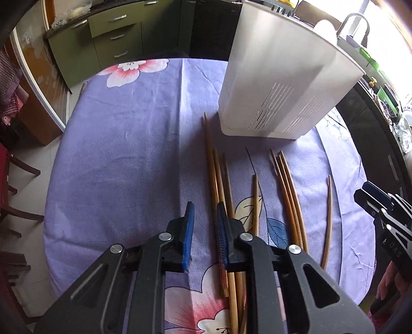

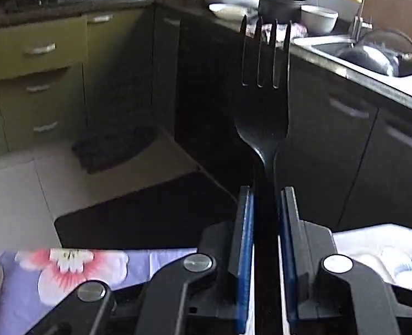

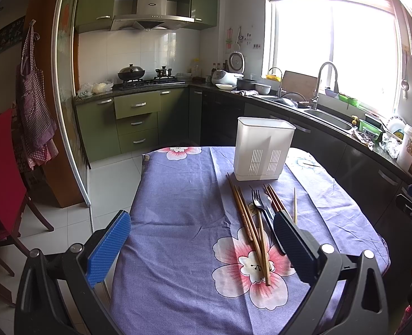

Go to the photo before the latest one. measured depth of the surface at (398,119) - 73 cm
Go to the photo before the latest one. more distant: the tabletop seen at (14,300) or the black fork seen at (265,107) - the tabletop
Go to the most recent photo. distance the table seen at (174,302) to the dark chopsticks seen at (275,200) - 32 cm
